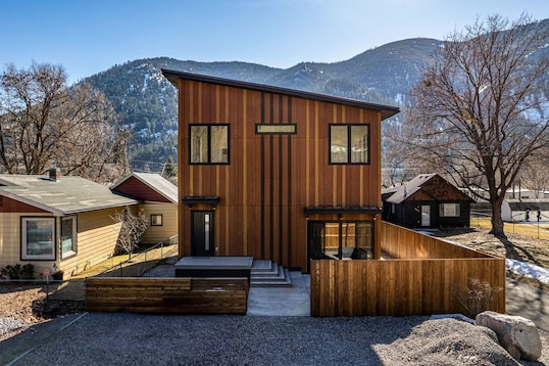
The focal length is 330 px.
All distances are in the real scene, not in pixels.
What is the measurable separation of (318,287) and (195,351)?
320 centimetres

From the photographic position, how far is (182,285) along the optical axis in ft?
26.7

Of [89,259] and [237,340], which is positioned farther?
[89,259]

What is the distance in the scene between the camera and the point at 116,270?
12768mm

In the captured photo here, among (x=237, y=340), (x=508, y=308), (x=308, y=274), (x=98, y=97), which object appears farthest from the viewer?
(x=98, y=97)

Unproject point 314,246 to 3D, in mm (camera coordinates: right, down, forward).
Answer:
(1451, 2311, 12074)

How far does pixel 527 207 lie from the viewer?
1273 inches

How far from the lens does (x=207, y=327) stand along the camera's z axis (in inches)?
289

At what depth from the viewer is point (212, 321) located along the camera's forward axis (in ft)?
25.2

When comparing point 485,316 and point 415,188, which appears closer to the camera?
point 485,316

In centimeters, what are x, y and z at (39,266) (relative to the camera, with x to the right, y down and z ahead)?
(-828, 292, 1150)

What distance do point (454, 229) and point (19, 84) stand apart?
1269 inches

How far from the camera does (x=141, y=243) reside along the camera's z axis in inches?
755

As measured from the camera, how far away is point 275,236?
12056 millimetres

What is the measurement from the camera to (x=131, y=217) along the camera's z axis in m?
16.6

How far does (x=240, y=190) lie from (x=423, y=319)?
7054 mm

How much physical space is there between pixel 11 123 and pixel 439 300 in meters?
27.1

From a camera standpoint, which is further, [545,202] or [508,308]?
[545,202]

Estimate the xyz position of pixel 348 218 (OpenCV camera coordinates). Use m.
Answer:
(2.66, 1.27, 12.04)

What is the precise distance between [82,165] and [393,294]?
24.6 m

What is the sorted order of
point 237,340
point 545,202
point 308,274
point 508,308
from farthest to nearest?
point 545,202 → point 308,274 → point 508,308 → point 237,340

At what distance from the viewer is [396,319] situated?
26.0 feet

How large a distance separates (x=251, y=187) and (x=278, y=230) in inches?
72.5
